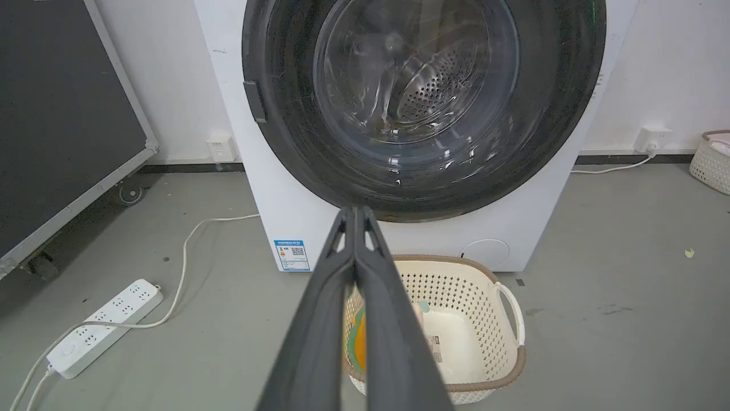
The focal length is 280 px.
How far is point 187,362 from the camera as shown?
22.54 inches

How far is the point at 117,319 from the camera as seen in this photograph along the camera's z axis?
63.3 centimetres

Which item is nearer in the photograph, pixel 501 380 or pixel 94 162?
pixel 501 380

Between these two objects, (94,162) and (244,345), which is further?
(94,162)

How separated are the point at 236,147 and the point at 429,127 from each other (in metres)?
0.89

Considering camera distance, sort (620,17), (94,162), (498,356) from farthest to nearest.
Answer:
(94,162) → (498,356) → (620,17)

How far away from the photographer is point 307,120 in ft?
1.49

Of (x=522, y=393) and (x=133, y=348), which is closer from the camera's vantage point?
(x=522, y=393)

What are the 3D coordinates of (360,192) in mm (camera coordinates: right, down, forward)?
(-1, -11, 500)

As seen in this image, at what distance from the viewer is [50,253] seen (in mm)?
868

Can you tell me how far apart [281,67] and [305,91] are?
5.2 cm

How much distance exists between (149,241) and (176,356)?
18.26 inches

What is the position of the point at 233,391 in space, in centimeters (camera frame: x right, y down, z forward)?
(-24.4, 37.1, 52.3)

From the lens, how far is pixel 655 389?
18.43 inches

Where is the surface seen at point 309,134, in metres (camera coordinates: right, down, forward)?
(-0.085, -0.107, 0.459)

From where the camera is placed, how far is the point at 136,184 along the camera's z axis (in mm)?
1065

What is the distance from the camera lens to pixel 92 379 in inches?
21.67

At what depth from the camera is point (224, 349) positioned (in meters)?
0.59

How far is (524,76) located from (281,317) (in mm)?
664

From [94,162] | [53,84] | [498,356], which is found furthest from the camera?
[94,162]

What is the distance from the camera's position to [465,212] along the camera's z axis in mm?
504

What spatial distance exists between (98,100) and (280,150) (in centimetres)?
83.6

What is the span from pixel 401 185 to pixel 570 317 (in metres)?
0.50
